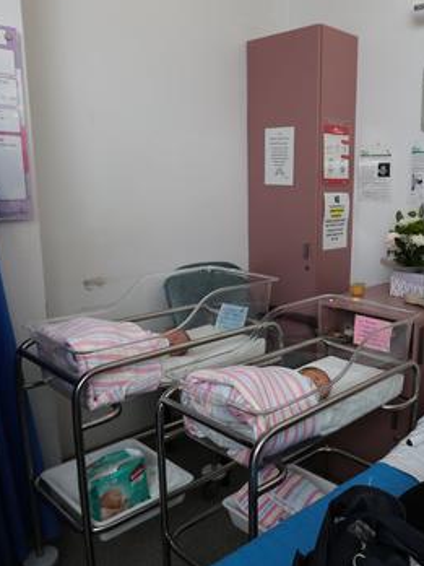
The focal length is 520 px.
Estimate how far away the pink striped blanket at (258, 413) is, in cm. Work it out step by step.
Opposite edges: (179, 397), (322, 397)
True size ~ 36.1 cm
Size in pixels = 322 - 179 = 143 px
Depth = focal length * true size / size in pixels = 520 * 36.1 / 143 = 131.3 cm
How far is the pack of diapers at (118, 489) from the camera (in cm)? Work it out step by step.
Opposite edges: (117, 448), (117, 514)
True size ~ 21.5 cm
Size in pixels = 514 - 448 = 66 px
Depth = focal length * true size / size in pixels = 520 * 21.5 / 66 = 169.4 cm
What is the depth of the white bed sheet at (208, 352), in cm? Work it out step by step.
Opposite edges: (163, 366), (264, 339)
True size ~ 36.2 cm
Size in pixels = sqrt((264 - 163)**2 + (366 - 339)**2) = 105 px
Depth = focal length * true size / size in pixels = 520 * 36.2 / 105 = 179.3 cm
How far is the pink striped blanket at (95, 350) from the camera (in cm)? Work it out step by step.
Opposite edges: (36, 344), (168, 344)
True size ~ 39.5 cm
Size in pixels = 168 - 36 = 132 px
Depth = focal length * true size / size in pixels = 520 * 39.5 / 132 = 155.6 cm
